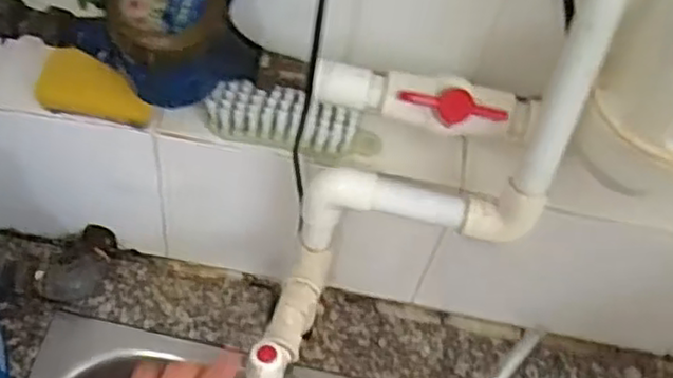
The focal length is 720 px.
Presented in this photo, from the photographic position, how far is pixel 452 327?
2.361 feet

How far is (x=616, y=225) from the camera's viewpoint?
0.627 meters

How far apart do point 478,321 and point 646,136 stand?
311 mm

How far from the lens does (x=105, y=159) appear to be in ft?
2.083

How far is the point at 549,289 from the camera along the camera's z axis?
2.280ft

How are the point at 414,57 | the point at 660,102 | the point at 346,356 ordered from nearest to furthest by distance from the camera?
1. the point at 660,102
2. the point at 414,57
3. the point at 346,356

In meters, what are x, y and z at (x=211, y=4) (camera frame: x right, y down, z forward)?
(-0.085, -0.123, 0.494)

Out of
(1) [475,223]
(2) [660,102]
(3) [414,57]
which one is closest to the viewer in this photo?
(2) [660,102]

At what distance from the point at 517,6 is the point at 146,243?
1.324 feet

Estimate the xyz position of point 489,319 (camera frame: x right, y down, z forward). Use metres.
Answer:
(0.153, 0.133, 0.735)

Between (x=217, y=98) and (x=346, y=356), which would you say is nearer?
(x=217, y=98)

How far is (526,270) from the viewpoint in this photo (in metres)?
0.673

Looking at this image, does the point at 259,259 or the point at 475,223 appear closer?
the point at 475,223

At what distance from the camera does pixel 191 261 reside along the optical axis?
73.6 cm

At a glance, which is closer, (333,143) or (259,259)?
(333,143)

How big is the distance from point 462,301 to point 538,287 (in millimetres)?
74

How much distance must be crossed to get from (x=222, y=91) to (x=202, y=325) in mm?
235

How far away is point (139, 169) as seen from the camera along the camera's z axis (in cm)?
62.7

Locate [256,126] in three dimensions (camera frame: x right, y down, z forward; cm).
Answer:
(-6.5, -4.9, 58.0)

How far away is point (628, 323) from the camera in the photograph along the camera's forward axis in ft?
2.357

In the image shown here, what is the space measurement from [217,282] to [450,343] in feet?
0.780

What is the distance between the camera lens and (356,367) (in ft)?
2.227

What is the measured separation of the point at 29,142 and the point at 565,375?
548 millimetres
